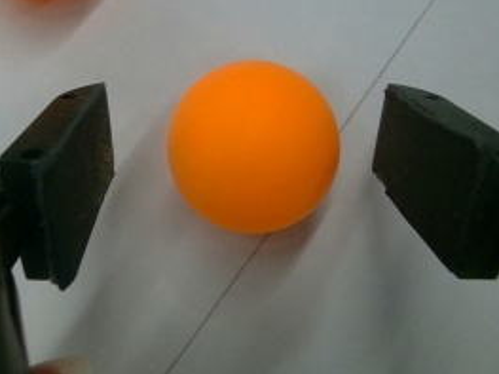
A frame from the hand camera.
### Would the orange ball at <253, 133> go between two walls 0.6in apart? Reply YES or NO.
NO

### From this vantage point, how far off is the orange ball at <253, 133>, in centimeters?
Close to 8.1cm.

